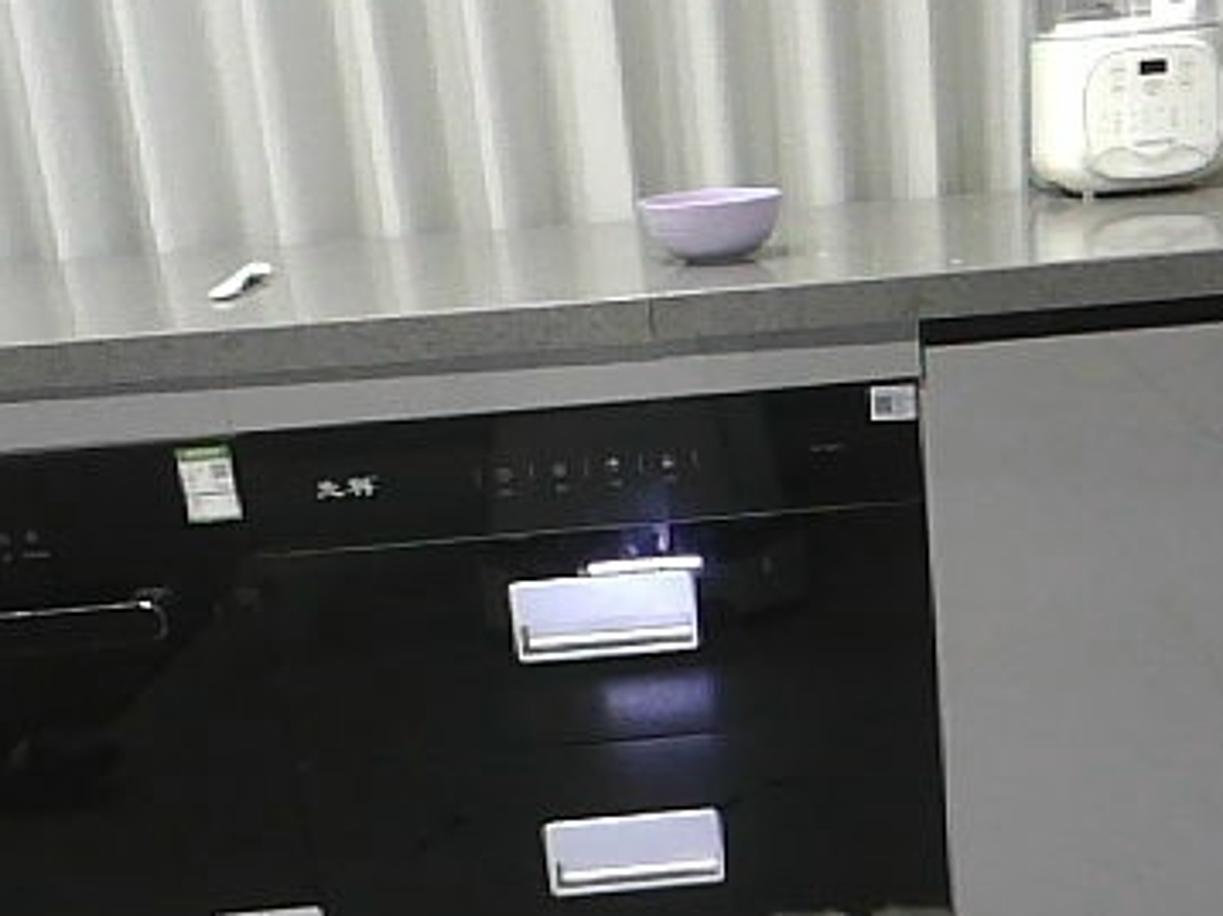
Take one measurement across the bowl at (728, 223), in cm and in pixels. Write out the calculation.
Real span ~ 11.5 cm
Endpoints: (648, 228), (774, 221)
Span in pixels = sqrt((774 - 648)**2 + (228 - 221)**2) = 126 px
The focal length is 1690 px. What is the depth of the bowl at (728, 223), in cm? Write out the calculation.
Distance = focal length * real span / span in pixels = 1690 * 11.5 / 126 = 154.2 cm
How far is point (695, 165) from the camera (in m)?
2.031
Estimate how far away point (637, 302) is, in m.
1.420
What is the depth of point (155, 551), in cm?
148.7
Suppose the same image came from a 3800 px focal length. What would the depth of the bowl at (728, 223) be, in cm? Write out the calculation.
Distance = focal length * real span / span in pixels = 3800 * 11.5 / 126 = 346.8 cm
